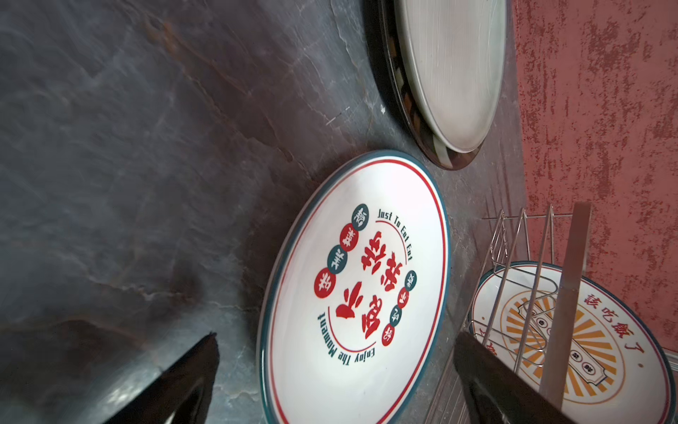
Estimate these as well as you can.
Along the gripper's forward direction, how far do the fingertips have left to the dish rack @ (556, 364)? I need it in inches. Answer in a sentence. In the pointing direction, the distance still to close between the jaws and the dish rack @ (556, 364) is 2.2in.
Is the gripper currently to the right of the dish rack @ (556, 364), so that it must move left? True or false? false
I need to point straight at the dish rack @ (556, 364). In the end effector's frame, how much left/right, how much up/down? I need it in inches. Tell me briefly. Shift 7.0in right and 4.0in down.
